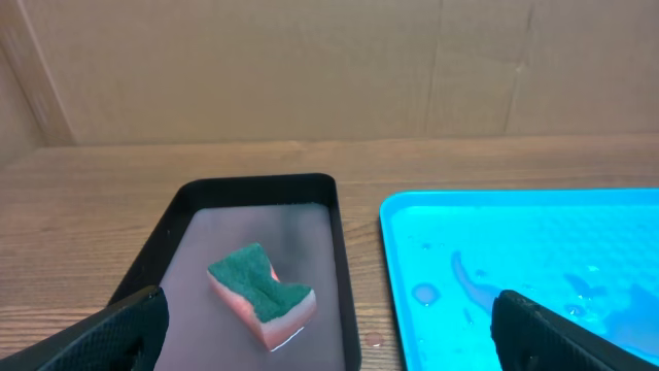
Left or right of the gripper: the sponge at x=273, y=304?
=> left
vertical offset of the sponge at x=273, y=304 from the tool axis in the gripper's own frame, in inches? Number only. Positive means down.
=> 4.9
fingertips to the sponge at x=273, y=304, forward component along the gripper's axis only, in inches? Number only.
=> 4.8
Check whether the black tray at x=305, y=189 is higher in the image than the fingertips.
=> yes
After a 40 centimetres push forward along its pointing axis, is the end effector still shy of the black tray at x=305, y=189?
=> no
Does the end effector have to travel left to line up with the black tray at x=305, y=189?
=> yes
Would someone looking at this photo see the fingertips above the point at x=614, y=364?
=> yes
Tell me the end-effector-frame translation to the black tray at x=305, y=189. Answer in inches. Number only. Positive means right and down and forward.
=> (-1.3, 4.6, 12.0)
